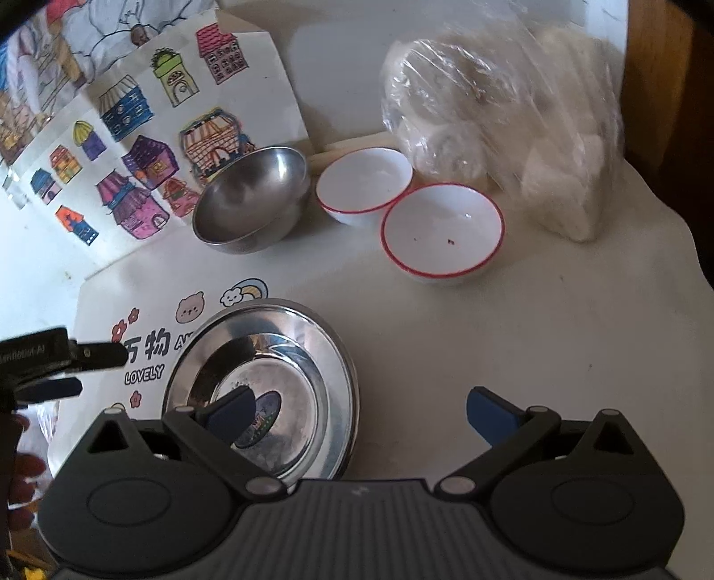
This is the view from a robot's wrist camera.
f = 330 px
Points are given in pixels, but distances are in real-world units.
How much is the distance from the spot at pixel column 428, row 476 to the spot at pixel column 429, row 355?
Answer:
8.3 centimeters
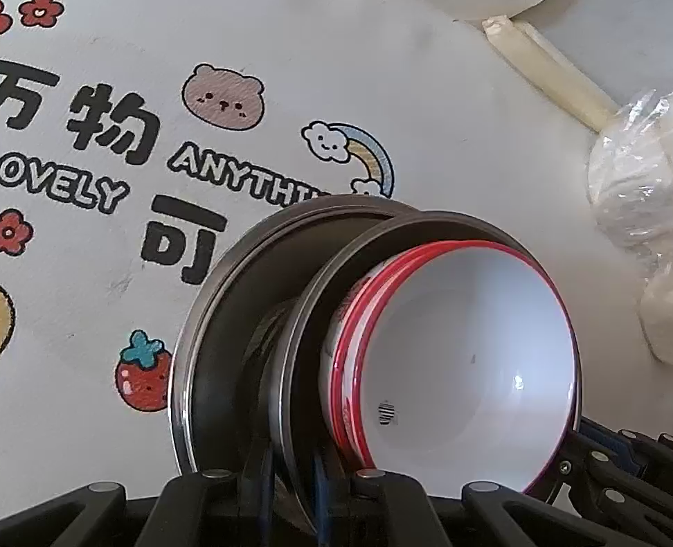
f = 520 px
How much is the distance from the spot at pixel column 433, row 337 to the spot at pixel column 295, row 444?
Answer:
6.5 centimeters
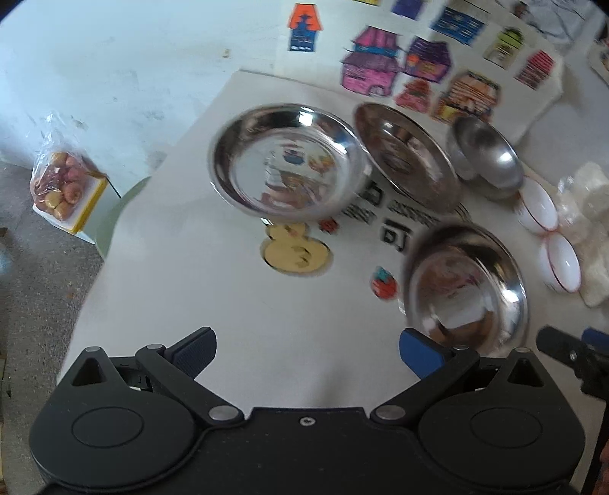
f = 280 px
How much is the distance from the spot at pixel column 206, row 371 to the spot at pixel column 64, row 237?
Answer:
120.6 centimeters
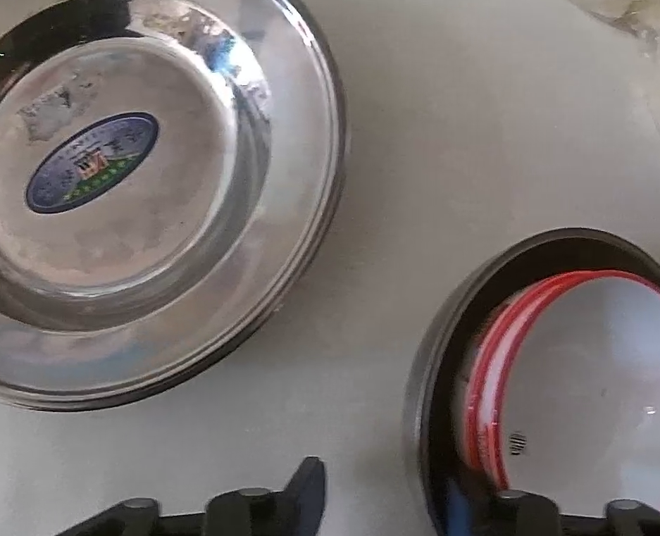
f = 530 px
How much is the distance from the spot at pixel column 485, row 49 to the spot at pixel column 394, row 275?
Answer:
12.0 centimeters
